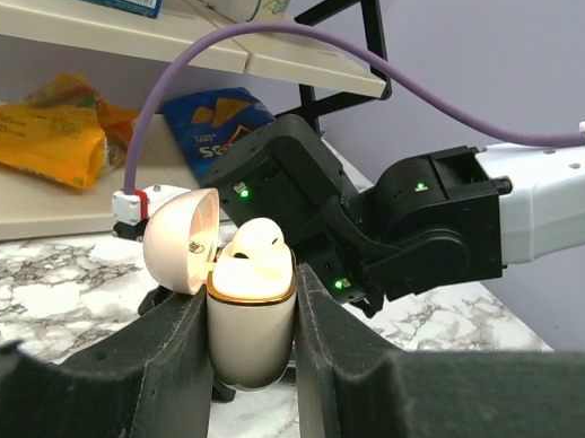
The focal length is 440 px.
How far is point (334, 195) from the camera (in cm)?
25.2
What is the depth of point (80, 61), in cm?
62.0
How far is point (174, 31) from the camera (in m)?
0.419
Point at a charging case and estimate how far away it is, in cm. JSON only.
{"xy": [251, 289], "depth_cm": 10.6}
